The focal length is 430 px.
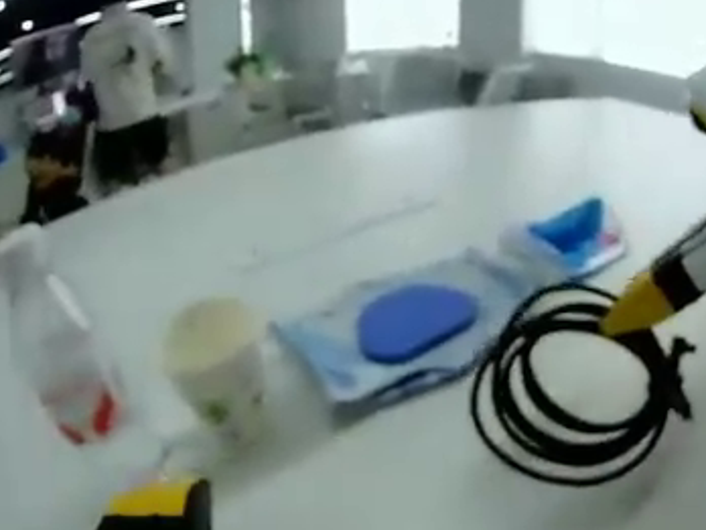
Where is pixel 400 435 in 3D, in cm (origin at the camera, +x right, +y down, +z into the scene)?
(2.7, 10.7, 25.6)

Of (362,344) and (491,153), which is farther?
(491,153)

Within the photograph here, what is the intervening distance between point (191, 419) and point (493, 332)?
243 millimetres

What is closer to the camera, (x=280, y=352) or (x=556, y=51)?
(x=280, y=352)

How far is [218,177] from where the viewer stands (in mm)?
848

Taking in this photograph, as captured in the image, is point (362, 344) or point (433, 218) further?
point (433, 218)

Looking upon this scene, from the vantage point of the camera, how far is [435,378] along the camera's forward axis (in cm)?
28.6

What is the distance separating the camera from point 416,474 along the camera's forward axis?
0.228m

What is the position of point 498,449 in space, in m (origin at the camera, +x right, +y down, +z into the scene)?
(0.082, 0.109, 0.227)

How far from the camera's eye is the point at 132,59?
206.4 cm

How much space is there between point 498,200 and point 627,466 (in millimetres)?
448

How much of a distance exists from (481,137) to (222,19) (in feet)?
17.809

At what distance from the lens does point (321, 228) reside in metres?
0.549

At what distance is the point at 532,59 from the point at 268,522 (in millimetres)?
3031

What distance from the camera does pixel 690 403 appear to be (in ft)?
0.735

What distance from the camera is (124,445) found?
272 mm

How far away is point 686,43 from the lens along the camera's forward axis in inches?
61.73
